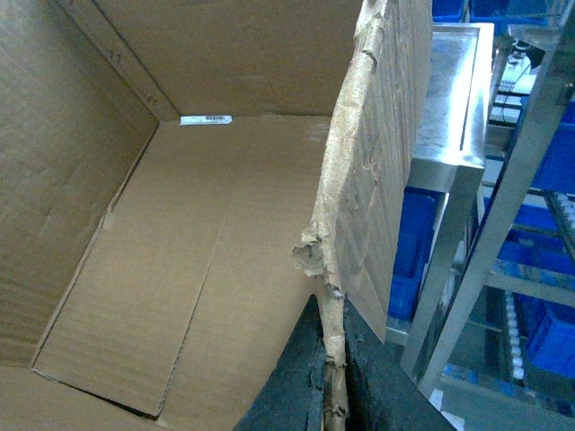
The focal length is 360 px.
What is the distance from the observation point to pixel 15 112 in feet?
0.950

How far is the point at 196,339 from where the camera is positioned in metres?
0.286

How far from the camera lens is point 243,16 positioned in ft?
0.929

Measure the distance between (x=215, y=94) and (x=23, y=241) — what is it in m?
0.219

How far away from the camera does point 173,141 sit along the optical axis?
407 mm

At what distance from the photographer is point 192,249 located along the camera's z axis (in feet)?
1.082

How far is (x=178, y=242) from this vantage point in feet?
1.105

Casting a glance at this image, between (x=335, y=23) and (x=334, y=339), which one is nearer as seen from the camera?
(x=334, y=339)

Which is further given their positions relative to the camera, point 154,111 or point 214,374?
point 154,111

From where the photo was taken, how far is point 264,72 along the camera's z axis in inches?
12.98

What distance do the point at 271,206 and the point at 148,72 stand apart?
0.190m

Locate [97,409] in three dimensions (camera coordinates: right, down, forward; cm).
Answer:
(-14.0, 13.5, 25.7)

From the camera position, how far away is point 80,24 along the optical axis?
32.5cm

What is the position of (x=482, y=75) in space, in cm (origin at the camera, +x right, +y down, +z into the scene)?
(30.6, -23.6, 58.4)

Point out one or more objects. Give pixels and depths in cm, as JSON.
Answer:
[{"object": "white label strip", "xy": [205, 119], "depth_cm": 41.0}]

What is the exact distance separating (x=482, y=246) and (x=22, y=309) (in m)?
0.632

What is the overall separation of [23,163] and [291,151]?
22.9cm

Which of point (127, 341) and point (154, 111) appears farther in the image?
point (154, 111)
